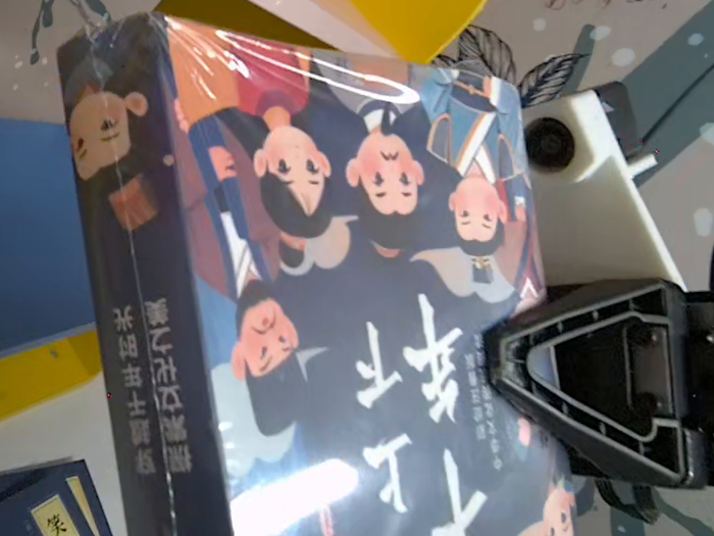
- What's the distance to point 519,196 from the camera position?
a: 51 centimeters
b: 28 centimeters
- b
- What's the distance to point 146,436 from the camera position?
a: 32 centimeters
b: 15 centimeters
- b
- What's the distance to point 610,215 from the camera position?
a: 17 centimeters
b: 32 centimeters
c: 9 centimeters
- b
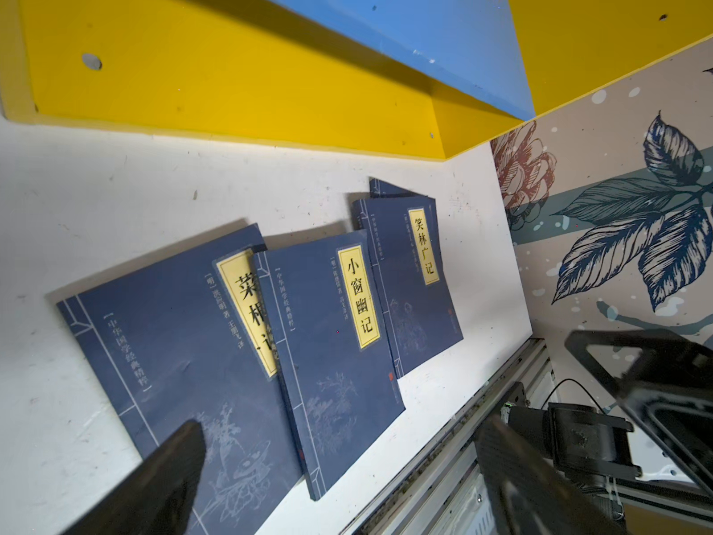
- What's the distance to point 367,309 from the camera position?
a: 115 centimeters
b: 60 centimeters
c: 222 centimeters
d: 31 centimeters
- d
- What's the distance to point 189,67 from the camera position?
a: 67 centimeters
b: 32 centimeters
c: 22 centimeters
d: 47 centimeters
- c
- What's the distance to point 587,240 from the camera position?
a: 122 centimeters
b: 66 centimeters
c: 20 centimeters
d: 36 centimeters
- b
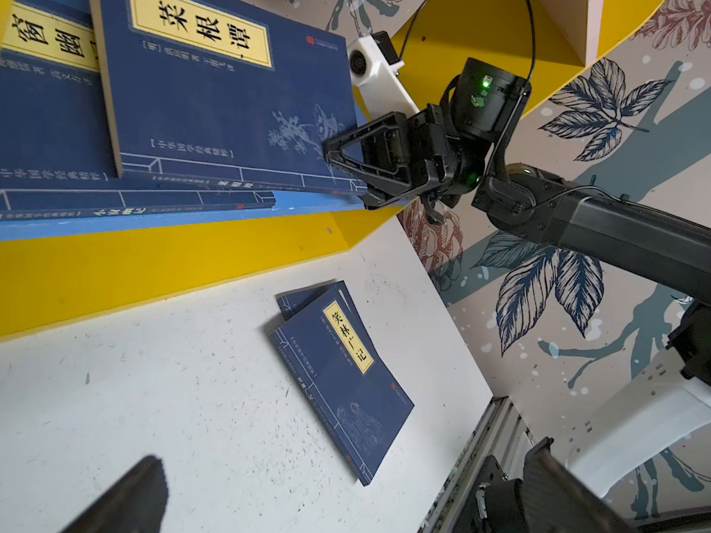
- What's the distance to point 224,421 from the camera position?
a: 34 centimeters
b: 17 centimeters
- a
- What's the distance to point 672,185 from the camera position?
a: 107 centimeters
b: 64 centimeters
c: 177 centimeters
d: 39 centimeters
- b
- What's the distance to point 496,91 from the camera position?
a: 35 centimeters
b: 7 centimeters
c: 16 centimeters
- a
